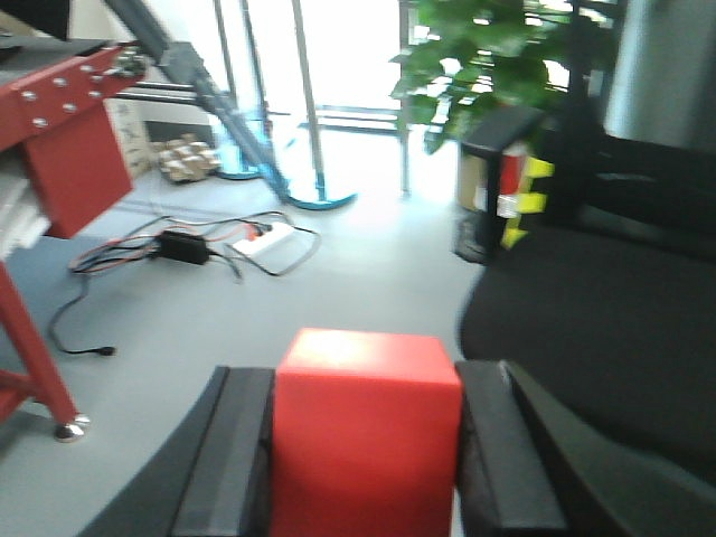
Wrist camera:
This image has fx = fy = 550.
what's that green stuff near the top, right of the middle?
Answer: it's a leafy green plant.
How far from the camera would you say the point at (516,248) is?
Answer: 3.4 ft.
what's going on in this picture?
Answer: a gripper is holding a red block in a room with a black chair, a red metal frame, some cables on the floor and a leafy plant by the window.
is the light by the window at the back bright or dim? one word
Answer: bright
